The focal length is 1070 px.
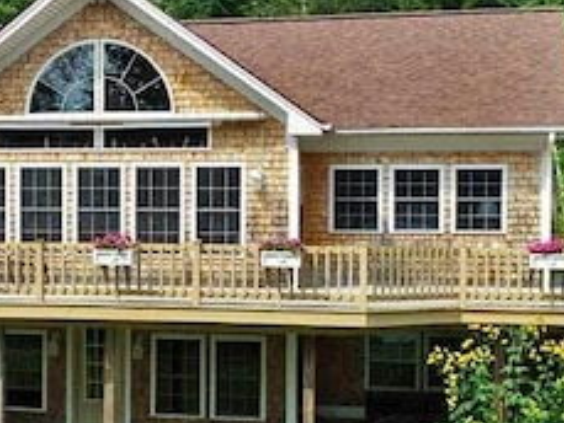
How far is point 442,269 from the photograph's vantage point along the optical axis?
1526 cm

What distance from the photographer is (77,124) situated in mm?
16800

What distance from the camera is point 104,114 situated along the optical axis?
16.7 metres

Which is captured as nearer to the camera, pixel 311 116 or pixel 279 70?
pixel 311 116

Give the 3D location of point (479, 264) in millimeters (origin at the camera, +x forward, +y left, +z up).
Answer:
(15236, -2717, -739)

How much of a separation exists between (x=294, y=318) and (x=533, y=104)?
563 centimetres

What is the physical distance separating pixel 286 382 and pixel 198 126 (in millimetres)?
4218

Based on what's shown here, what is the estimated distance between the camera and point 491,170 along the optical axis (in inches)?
678

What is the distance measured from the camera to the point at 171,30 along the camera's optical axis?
16.3 m

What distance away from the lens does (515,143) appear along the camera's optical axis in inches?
672

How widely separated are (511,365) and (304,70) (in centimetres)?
681

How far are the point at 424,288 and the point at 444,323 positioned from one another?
0.55m

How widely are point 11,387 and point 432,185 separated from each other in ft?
25.1

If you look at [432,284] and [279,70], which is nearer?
[432,284]

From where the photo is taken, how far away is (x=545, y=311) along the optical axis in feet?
48.8

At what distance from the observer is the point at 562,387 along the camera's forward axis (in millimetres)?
14206

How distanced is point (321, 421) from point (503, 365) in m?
3.50

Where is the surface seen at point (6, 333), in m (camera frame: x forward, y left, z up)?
(16.98, 4.45, -1.97)

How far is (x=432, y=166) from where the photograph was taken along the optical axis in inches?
680

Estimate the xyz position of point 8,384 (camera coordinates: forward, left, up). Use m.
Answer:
(17.53, 4.56, -2.90)
